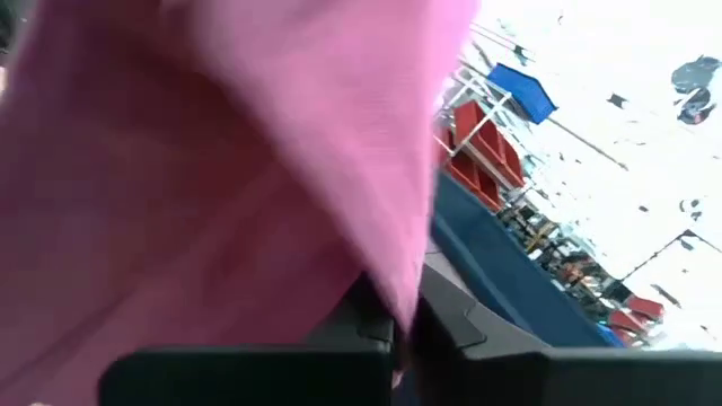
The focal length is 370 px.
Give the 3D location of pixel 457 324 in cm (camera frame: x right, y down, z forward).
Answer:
(1.7, 2.1, 6.5)

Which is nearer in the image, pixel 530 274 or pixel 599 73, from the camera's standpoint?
pixel 530 274

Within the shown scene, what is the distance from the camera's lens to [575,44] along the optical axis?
3.444 meters

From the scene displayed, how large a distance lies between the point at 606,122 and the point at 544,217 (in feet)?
3.432

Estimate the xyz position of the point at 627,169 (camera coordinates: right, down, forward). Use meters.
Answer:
(2.441, -0.313, 3.315)

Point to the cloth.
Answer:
(226, 158)

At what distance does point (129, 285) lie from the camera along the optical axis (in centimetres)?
11.9

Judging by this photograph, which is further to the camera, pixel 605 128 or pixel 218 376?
pixel 605 128

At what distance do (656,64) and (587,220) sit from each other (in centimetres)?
147.2

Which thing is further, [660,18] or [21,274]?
[660,18]

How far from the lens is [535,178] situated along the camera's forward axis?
12.266 ft

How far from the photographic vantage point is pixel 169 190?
12.5cm

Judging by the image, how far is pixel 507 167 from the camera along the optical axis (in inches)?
122.37

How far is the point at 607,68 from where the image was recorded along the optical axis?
3.323 meters

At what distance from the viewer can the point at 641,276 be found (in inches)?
131.03

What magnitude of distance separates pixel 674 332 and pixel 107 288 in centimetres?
436.7

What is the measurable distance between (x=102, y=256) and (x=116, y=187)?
0.91 inches

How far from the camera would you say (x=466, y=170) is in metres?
3.072
